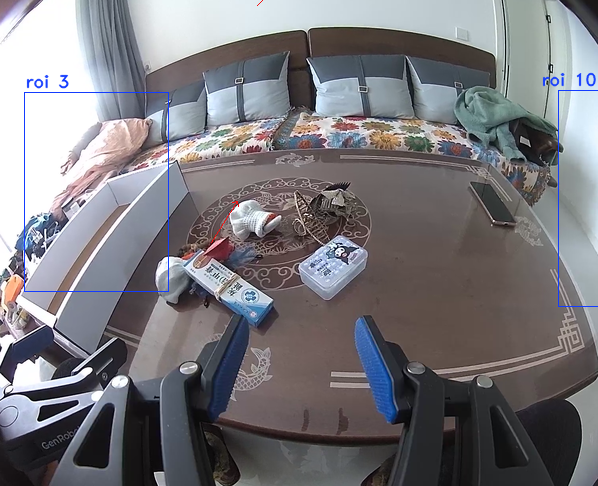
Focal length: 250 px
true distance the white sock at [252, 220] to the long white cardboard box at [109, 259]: 11.2 inches.
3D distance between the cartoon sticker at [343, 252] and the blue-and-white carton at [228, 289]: 6.6 inches.
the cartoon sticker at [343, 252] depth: 13.6 inches.
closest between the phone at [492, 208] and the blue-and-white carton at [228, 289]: The blue-and-white carton.
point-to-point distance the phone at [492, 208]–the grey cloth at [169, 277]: 26.0 inches.
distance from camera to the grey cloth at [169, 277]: 13.1 inches.
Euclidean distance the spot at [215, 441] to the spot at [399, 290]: 24.5 inches.
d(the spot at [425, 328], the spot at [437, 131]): 44.8 inches.
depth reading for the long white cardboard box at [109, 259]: 13.8 inches.
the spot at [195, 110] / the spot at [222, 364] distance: 66.1 inches.
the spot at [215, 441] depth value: 18.7 inches.
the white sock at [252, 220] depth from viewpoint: 16.5 inches.
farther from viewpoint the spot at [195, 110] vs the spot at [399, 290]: The spot at [195, 110].
